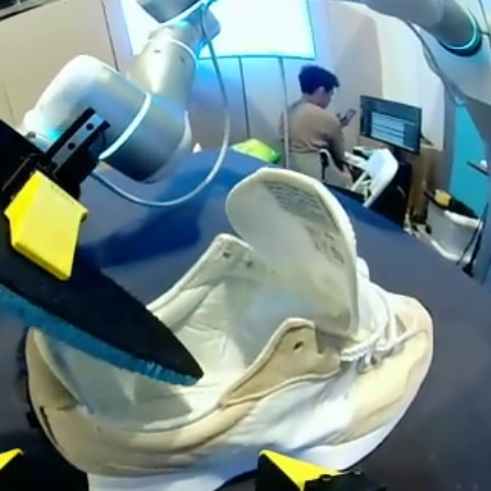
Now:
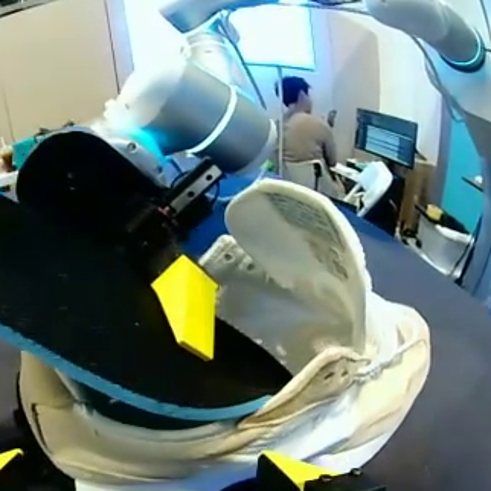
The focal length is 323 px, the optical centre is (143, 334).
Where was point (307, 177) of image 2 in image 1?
[313, 167]
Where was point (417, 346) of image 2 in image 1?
[418, 336]
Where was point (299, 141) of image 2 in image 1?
[304, 130]
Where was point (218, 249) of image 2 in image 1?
[216, 248]
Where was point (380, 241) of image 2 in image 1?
[382, 229]
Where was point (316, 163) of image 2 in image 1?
[322, 153]
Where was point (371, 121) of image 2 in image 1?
[375, 107]
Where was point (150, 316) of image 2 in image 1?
moved
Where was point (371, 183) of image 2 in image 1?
[377, 171]
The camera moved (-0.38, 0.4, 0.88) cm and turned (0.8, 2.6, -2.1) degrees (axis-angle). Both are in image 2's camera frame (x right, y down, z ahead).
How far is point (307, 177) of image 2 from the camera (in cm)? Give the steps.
Match in image 1: (313, 167)
Lens distortion: too large to triangulate
Depth by eye ≈ 153.8 cm
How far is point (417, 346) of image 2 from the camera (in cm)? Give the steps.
Match in image 1: (418, 336)
Lens distortion: too large to triangulate
Depth by eye ≈ 15.8 cm
